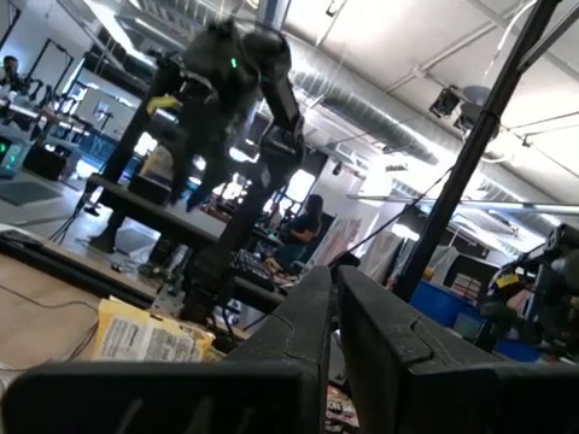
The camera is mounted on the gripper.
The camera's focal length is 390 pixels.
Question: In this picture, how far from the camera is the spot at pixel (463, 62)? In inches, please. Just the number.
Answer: 134.9

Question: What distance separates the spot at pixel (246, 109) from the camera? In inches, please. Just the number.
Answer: 21.3

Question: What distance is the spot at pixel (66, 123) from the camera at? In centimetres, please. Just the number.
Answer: 493.0

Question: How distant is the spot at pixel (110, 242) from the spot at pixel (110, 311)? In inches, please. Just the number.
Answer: 153.6

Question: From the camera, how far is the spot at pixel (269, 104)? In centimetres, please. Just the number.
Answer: 66.9

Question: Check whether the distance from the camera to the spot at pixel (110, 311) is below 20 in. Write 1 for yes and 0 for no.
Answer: 1

